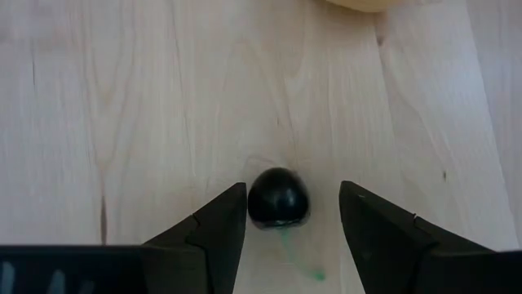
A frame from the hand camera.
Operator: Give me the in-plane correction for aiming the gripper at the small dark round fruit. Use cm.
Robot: 0.4 to the left, then 0.5 up
